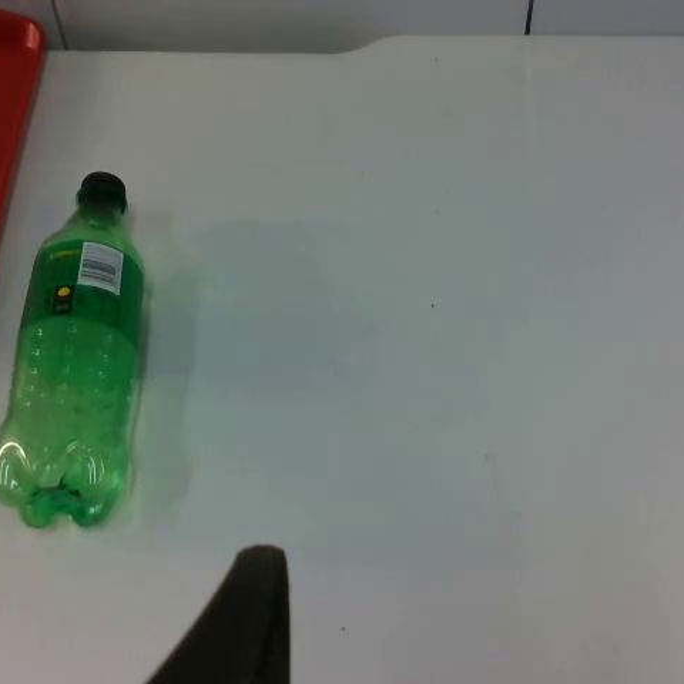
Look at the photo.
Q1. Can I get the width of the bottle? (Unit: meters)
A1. 0.067

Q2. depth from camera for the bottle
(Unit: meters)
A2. 0.442

